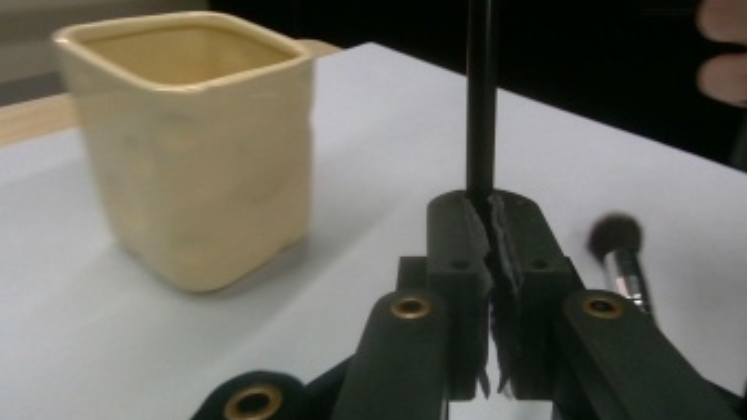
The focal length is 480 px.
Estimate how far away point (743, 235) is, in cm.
36.1
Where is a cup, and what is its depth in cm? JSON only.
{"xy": [186, 217], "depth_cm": 20.1}
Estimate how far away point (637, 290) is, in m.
0.267
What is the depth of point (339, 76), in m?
0.488
